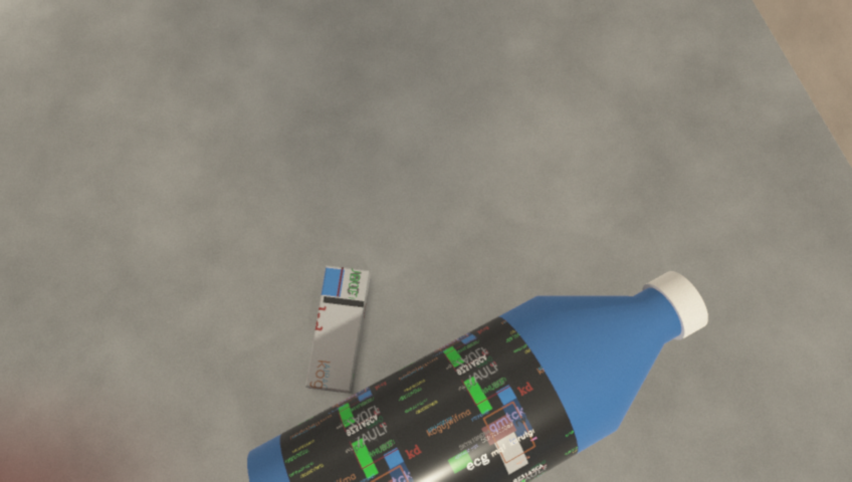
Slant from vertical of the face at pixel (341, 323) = 90 degrees
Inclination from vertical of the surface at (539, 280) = 90 degrees
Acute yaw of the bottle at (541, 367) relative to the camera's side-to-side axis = 28 degrees
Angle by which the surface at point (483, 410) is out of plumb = 87 degrees
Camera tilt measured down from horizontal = 73 degrees
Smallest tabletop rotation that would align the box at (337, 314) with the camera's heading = 5 degrees
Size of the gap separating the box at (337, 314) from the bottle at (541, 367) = 1.0 centimetres
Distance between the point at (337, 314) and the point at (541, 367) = 11.2 centimetres
